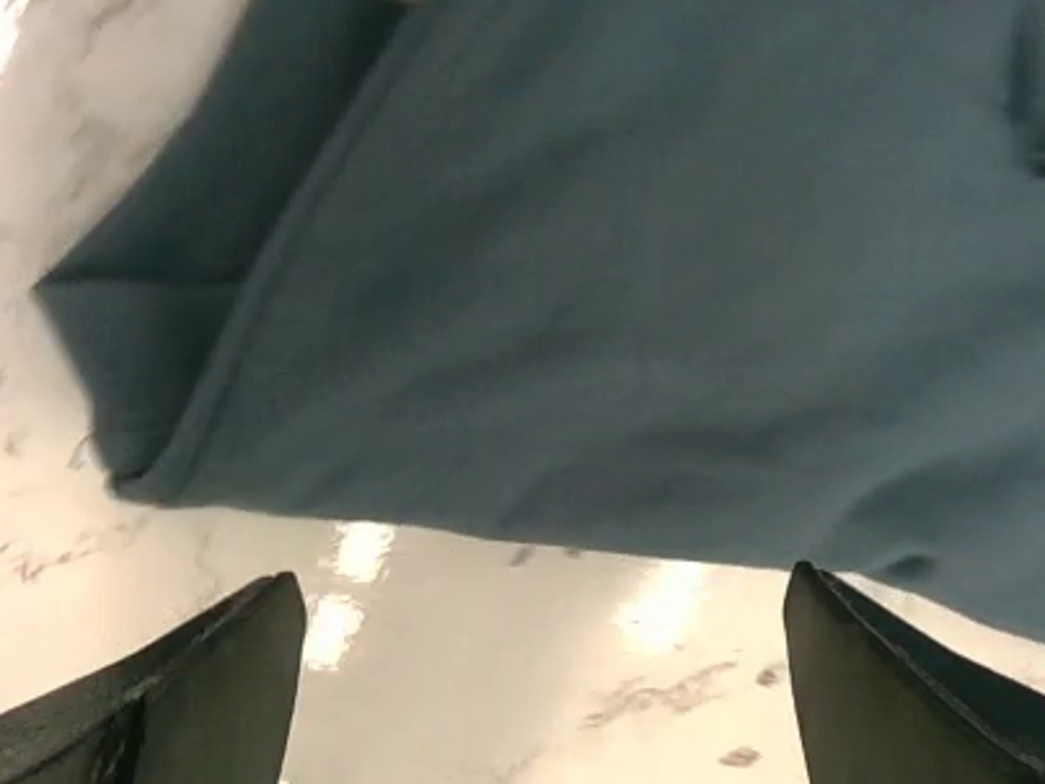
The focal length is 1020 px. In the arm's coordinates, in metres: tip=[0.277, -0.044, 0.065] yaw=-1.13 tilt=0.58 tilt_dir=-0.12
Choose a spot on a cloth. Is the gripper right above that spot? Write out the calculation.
Cloth: at (878, 216)
Going straight down, the gripper lands at: (455, 477)
Offset right in the picture ≈ 0.092 m
Offset up in the picture ≈ 0.043 m
Picture right, in the arm's axes = (cos(yaw), sin(yaw)) = (cos(-1.13), sin(-1.13)) = (0.427, -0.904)
Picture up, in the arm's axes = (-sin(yaw), cos(yaw)) = (0.904, 0.427)
Move = offset right × picture right + offset up × picture up = 0.092 × (0.427, -0.904) + 0.043 × (0.904, 0.427) = (0.078, -0.065) m
New position = tip + move = (0.277, -0.044) + (0.078, -0.065) = (0.355, -0.109) m
Length of the move = √(0.078² + (-0.065)²) = 0.102 m
Lined up (within 0.02 m)? 0.102 ≥ 0.02, so no
